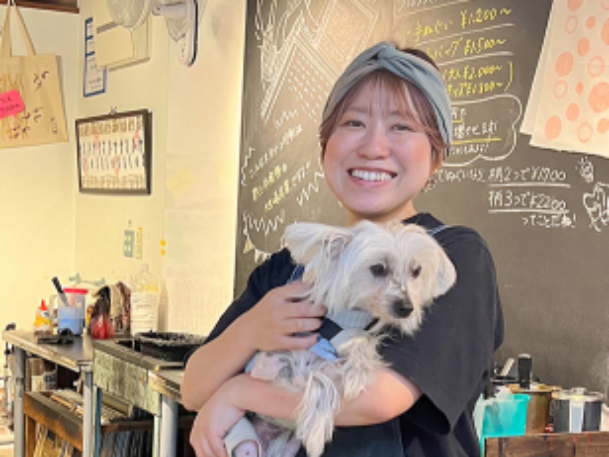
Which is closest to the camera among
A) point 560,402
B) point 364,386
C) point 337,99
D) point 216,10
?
point 364,386

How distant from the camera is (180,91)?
4983 mm

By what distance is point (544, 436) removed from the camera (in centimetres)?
229

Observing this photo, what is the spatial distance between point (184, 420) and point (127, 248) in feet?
6.24

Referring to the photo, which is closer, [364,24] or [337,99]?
[337,99]

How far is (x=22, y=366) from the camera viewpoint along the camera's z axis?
16.3 ft

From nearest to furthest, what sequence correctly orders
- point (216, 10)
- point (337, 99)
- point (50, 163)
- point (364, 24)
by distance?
point (337, 99) < point (364, 24) < point (216, 10) < point (50, 163)

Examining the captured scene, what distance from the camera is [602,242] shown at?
273cm

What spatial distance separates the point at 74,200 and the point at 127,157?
1.02 m

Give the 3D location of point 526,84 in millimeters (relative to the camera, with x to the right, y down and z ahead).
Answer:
(608, -392, 2976)

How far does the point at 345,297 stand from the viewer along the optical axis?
4.23 feet

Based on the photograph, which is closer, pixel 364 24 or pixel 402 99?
pixel 402 99

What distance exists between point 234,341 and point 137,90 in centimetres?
420

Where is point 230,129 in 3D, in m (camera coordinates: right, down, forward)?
(-0.34, -0.43, 4.58)

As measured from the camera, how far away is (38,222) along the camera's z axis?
6.23m

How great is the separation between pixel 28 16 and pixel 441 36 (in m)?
3.60

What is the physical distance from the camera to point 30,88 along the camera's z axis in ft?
19.6

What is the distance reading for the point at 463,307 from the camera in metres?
1.34

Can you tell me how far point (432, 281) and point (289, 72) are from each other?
2.90m

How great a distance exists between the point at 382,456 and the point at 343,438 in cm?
6

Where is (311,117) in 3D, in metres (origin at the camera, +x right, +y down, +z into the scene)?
(0.02, -0.41, 3.91)

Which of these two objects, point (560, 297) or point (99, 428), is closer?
point (560, 297)

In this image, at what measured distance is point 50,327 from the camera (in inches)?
202
